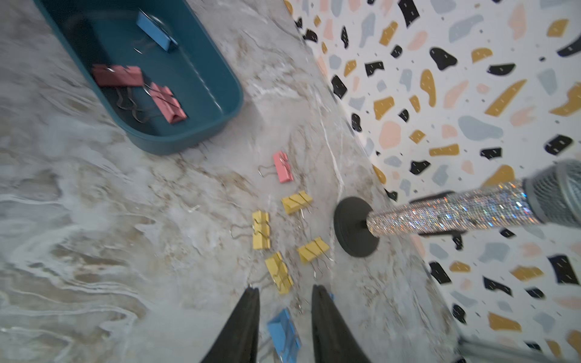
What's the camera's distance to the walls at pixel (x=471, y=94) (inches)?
14.1 inches

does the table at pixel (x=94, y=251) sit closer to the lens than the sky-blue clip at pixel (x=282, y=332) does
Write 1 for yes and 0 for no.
1

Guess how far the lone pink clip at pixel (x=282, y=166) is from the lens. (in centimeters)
35.6 centimeters

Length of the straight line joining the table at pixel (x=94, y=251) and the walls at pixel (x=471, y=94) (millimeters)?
592 millimeters

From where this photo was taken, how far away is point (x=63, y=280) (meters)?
0.203 meters

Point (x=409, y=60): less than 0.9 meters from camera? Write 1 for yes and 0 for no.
1

